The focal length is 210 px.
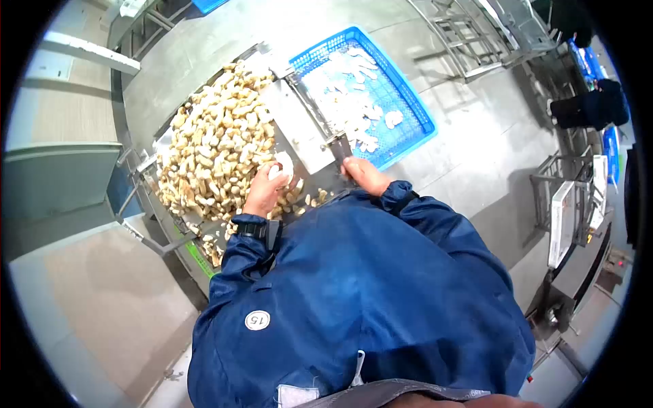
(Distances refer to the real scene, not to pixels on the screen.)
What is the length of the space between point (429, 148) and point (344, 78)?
86.2 centimetres

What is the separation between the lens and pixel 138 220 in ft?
3.706

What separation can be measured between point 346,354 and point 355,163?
38.7 cm

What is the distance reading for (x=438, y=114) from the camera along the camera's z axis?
1241mm

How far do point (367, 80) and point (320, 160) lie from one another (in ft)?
1.566

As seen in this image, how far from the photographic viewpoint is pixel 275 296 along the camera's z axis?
0.749 ft

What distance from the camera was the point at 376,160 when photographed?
32.33 inches

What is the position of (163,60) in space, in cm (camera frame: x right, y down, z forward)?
(-136.8, -118.7, 112.2)

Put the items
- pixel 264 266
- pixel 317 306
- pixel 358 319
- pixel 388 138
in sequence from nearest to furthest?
pixel 358 319
pixel 317 306
pixel 264 266
pixel 388 138

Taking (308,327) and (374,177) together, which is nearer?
(308,327)

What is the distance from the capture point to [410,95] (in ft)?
2.363

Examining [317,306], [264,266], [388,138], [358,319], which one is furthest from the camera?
[388,138]

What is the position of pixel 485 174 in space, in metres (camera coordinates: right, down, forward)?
(1.237, -0.169, 1.212)

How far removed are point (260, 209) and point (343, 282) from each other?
30.5 cm

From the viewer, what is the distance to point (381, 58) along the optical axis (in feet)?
2.292

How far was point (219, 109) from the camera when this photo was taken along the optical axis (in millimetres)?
505

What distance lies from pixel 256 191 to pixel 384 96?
65.4cm

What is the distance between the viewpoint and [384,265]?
20.9 centimetres

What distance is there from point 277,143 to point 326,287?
1.577 ft

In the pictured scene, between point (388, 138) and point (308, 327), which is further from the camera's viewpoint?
point (388, 138)

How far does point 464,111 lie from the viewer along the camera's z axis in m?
1.217

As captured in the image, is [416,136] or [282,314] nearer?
[282,314]

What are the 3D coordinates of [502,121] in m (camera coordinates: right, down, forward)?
(1.562, -0.650, 1.192)
